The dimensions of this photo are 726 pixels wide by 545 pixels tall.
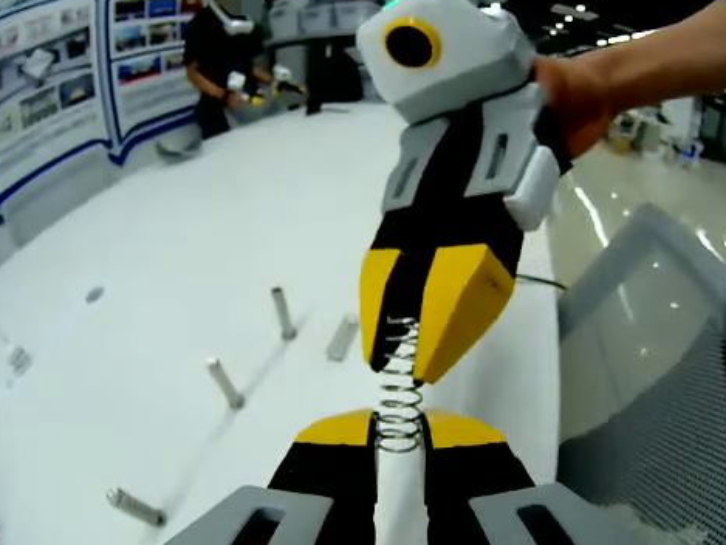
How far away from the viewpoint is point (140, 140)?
1767 millimetres

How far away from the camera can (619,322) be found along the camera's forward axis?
248 mm

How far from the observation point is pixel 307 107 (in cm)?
140.5

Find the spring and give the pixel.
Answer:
(400,390)

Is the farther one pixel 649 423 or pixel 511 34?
pixel 649 423

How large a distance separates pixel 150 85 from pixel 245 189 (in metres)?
1.951

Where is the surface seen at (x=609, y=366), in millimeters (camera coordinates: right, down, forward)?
(232, 94, 241)

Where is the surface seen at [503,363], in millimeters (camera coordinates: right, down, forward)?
(129, 85, 277)

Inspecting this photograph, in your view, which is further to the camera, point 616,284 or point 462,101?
point 616,284

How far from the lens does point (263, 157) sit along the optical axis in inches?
33.34

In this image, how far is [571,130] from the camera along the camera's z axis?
156 millimetres

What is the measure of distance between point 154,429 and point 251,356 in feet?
0.407

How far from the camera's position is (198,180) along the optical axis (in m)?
0.736

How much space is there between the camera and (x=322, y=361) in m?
0.294

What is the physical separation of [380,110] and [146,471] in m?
1.540

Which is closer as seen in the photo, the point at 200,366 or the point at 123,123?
the point at 200,366

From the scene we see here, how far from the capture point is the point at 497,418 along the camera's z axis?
232 mm

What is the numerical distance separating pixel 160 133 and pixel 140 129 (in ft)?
0.619
